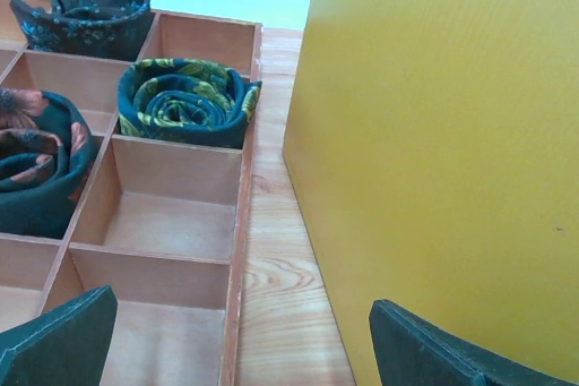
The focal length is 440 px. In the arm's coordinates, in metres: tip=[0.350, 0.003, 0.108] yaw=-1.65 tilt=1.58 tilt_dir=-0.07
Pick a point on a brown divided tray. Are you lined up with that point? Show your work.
Brown divided tray: pixel (158, 230)
Spot straight below the gripper: (235, 364)
Offset right in the image ≈ -0.052 m
Offset up in the image ≈ 0.110 m
Image right, in the arm's axes = (cos(yaw), sin(yaw)) = (cos(-1.65), sin(-1.65)) = (-0.079, -0.997)
Image up, in the arm's axes = (-sin(yaw), cos(yaw)) = (0.997, -0.079)
Move = offset right × image right + offset up × image up = -0.052 × (-0.079, -0.997) + 0.110 × (0.997, -0.079) = (0.114, 0.043) m
Target = tip + move = (0.350, 0.003) + (0.114, 0.043) = (0.464, 0.046) m
Length of the move = √(0.114² + 0.043²) = 0.122 m
Lined up (within 0.02 m)? 0.122 ≥ 0.02, so no
